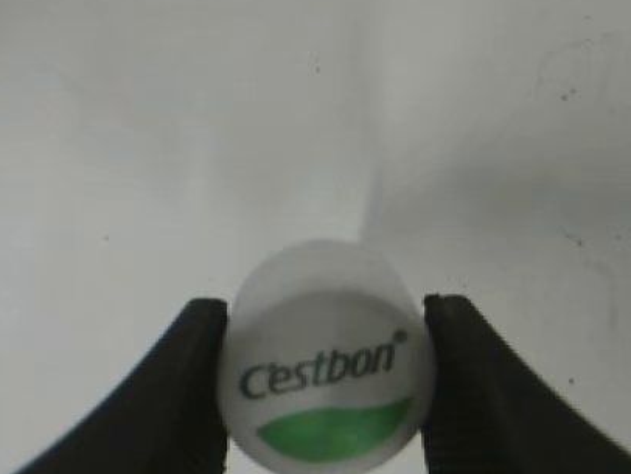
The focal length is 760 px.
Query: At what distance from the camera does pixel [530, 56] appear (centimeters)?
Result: roughly 13.5cm
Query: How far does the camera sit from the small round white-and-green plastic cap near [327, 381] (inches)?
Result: roughly 3.9in
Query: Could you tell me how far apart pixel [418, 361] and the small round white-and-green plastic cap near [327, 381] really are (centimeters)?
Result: roughly 1.3cm
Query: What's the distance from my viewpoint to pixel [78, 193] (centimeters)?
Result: roughly 14.5cm
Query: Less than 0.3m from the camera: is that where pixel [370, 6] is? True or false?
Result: true
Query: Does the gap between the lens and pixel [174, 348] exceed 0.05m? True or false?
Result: true
